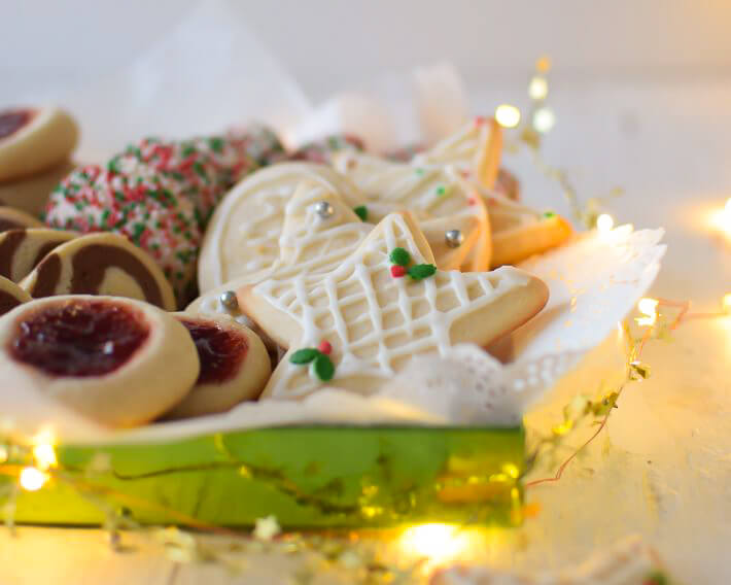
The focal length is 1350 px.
Operator: The shortbread cookie at column 383, row 312 and the sprinkle-covered cookie at column 132, row 214: which one is nearer to the camera? Answer in a sentence.
Robot: Of the shortbread cookie at column 383, row 312 and the sprinkle-covered cookie at column 132, row 214, the shallower in depth is the shortbread cookie.
Operator: Please estimate how far the sprinkle-covered cookie at column 132, row 214 lies from the red jam filling at column 79, row 338. (in centimeters) Answer in a sentence.
Robot: Going straight from the sprinkle-covered cookie at column 132, row 214 to the red jam filling at column 79, row 338 covers 9.5 centimetres.
Operator: Compute the depth of the red jam filling at column 79, row 338 in camera coordinates. (in centimeters) Answer in a sentence.
Robot: In this image, the depth of the red jam filling at column 79, row 338 is roughly 30.9 centimetres.
Operator: The spot at column 114, row 260 nearer to the lens than the spot at column 315, row 423? True or false?
Robot: false
Operator: Work out how far the spot at column 632, row 286 is from the camera's viewpoint. (in centimeters) Answer in a sentence.
Robot: Seen from the camera, the spot at column 632, row 286 lies at a depth of 33.1 centimetres.
Operator: How far do you reckon the shortbread cookie at column 383, row 312 is from the spot at column 114, row 260? (in centimeters) Answer in a sentence.
Robot: The Euclidean distance from the shortbread cookie at column 383, row 312 to the spot at column 114, row 260 measures 8.8 centimetres.
Operator: How far away from the viewer does the spot at column 211, row 354 sit? (in centimeters) Answer in a sentence.
Robot: The spot at column 211, row 354 appears at a camera distance of 33.0 centimetres.
Operator: Determine the distance from the spot at column 315, row 423 to the spot at column 211, row 354. (in centimeters) Answer in a sentence.
Robot: The 3D distance between the spot at column 315, row 423 and the spot at column 211, row 354 comes to 4.3 centimetres.
